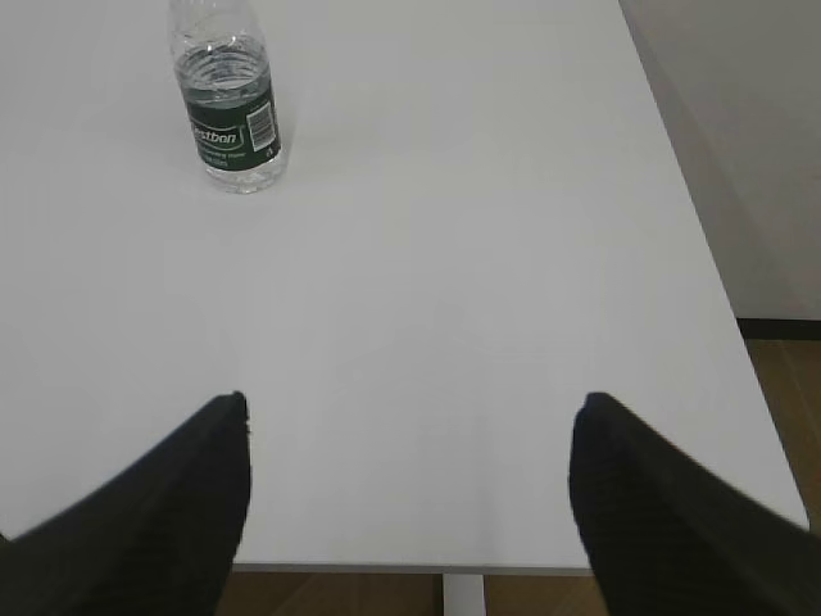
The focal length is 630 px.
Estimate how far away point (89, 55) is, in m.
0.551
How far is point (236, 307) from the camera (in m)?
0.401
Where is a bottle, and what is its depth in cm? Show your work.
Location: (218, 41)
Opposite edges: (185, 101), (271, 85)
Size in the image = √((271 − 185)² + (101 − 85)²) = 87 px
Physical size ≈ 5.5 cm
Distance = focal length × physical size / size in the image = 630 × 5.5 / 87 = 39.8 cm
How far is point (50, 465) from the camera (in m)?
0.334
